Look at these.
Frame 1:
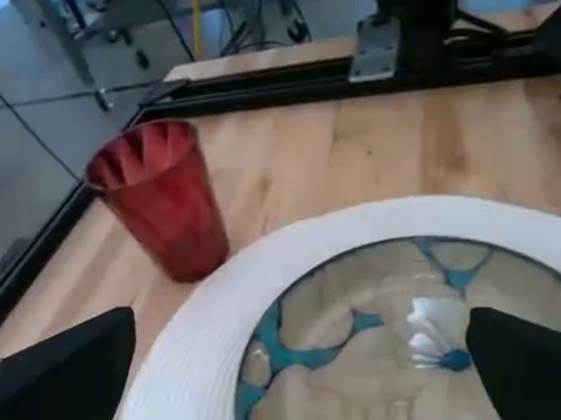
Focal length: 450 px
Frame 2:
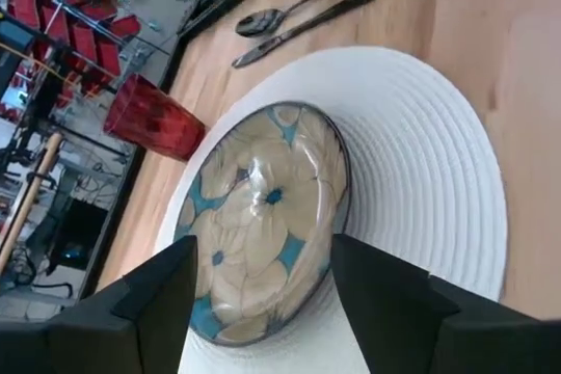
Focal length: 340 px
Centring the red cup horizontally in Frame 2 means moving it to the right.
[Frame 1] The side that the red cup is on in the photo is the left.
